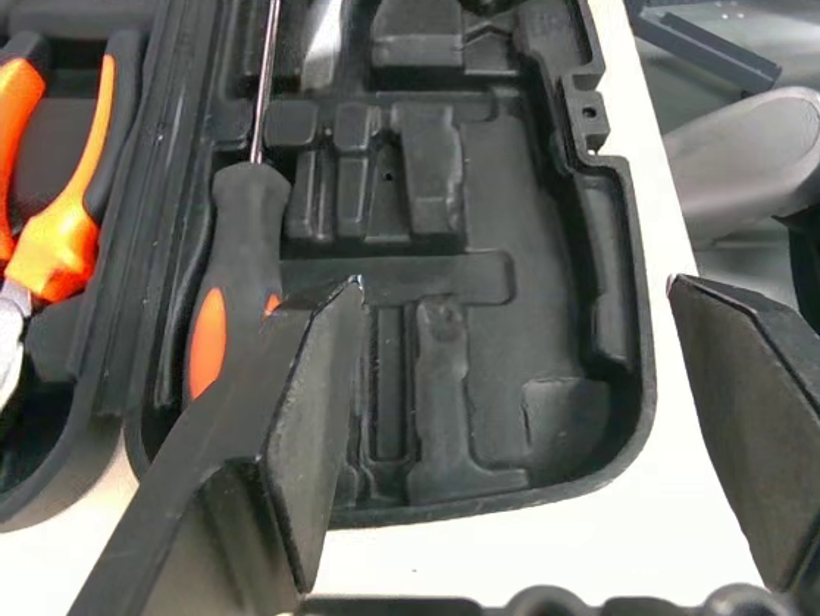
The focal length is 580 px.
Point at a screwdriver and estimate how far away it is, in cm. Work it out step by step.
Pixel: (240, 291)
Endpoints: (214, 188), (286, 199)
Apparent size = √((286 − 214)² + (199 − 188)²) = 73 px
Actual size ≈ 2.2 cm
Distance from the camera = focal length × actual size ÷ apparent size = 580 × 2.2 ÷ 73 = 17.5 cm
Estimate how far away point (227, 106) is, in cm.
19.8
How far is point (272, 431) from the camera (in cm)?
6.1
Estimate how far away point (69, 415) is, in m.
0.15
